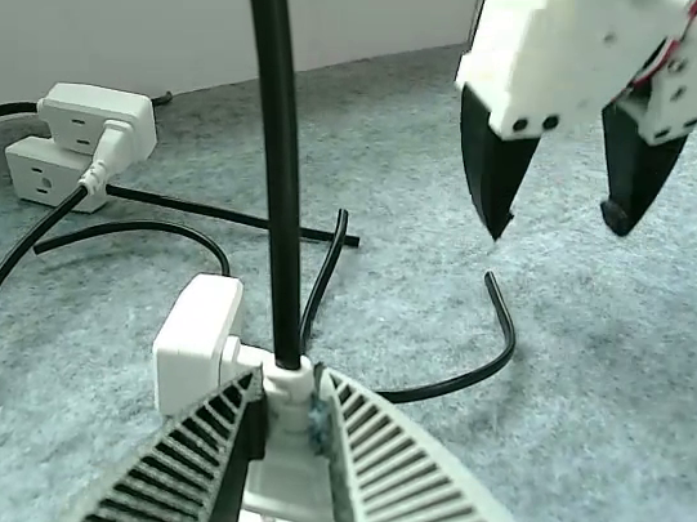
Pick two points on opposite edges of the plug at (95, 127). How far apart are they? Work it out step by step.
Physical size: about 3.2 cm
Edge pixels: (92, 153), (102, 87)
Apparent size = sqrt((102 - 92)^2 + (153 - 87)^2) = 67 px
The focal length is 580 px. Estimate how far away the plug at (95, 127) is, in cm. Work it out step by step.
Distance from the camera = focal length * physical size / apparent size = 580 * 3.2 / 67 = 27.7 cm
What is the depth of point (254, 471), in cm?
12.9
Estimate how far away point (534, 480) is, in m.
0.177
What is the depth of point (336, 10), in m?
0.521
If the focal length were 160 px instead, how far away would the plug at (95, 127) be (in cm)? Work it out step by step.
Distance from the camera = focal length * physical size / apparent size = 160 * 3.2 / 67 = 7.6 cm
